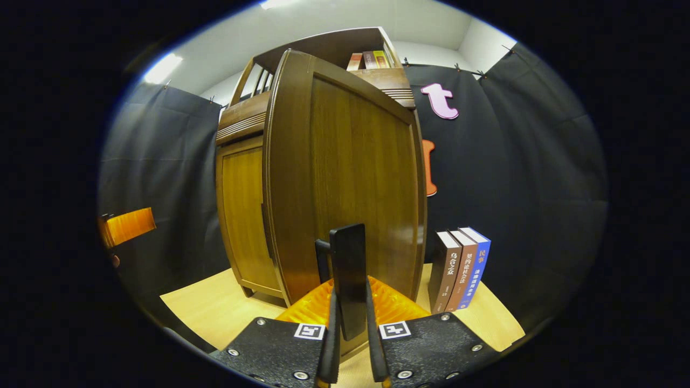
the spot at pixel (201,187) depth (from camera):
856 mm.
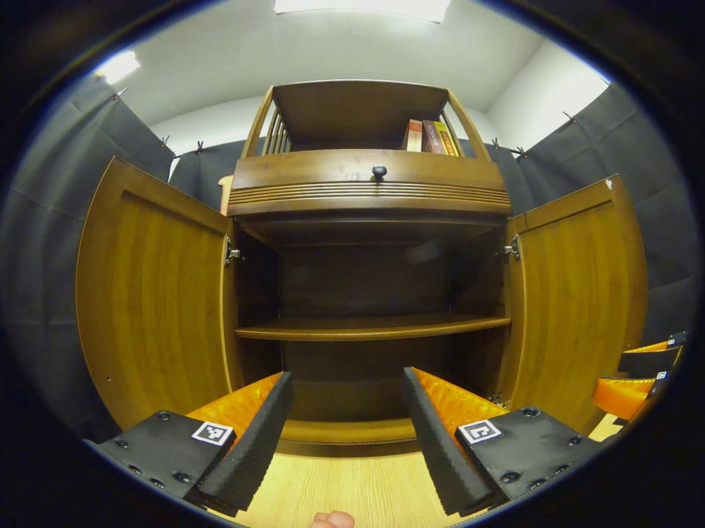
the spot at pixel (167,312) depth (from camera):
227 mm.
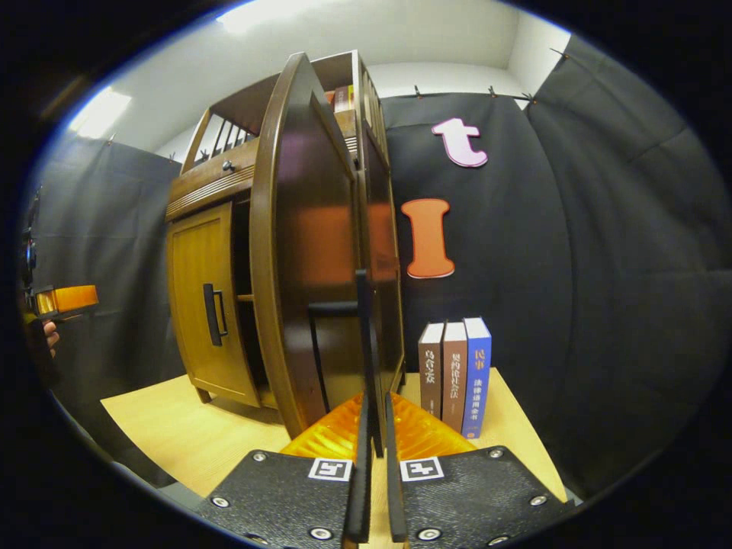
the spot at pixel (425,201) depth (from camera):
811 mm.
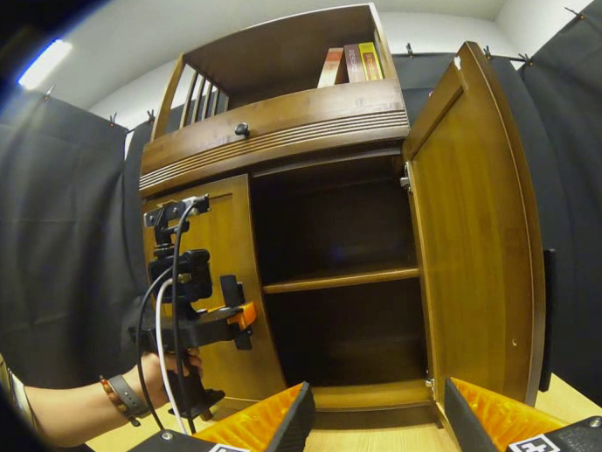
the spot at pixel (277,322) depth (from camera):
513 mm.
